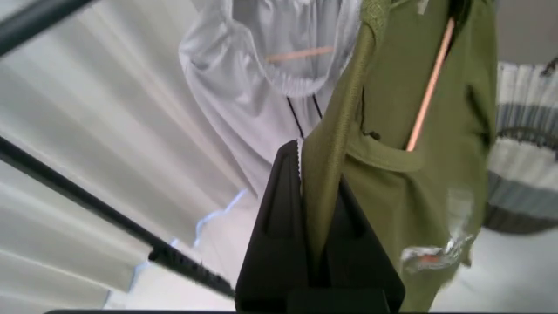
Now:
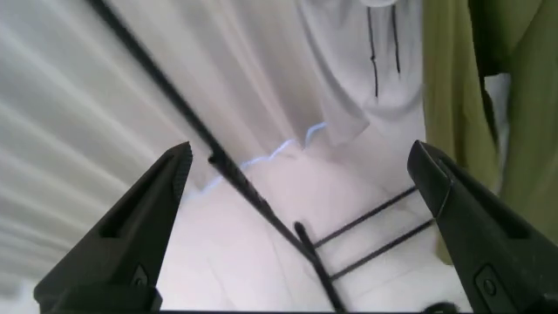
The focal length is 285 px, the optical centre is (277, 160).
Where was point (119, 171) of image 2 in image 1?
[60, 253]
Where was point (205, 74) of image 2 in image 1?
[147, 141]
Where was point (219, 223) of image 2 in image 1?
[179, 290]
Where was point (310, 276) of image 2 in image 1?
out of view
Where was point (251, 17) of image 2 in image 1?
[188, 83]
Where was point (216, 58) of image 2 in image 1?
[157, 125]
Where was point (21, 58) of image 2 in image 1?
out of view
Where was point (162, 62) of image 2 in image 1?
[99, 136]
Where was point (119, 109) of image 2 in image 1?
[54, 189]
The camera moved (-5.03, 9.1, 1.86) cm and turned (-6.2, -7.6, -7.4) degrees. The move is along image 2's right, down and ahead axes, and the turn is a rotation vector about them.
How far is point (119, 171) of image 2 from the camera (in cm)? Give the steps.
Match in image 1: (60, 253)
Lens distortion: small
With the camera's turn undone = (60, 253) rotated by (6.2, 7.6, 7.4) degrees = (112, 191)
Parallax in y = 191 − 171 = 20 px
Pixels from centre = 191 − 160 = 31 px
Depth = (focal length × move down − pixels from centre × move ahead) ÷ parallax = (285 × 9.1 − 31 × 1.86) ÷ 20 = (2593.5 − 57.66) ÷ 20 = 2535.84 ÷ 20 = 126.8 cm
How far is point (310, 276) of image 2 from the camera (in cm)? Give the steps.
Match in image 1: out of view, so can't triangulate
Estimated depth ≈ 108.7 cm
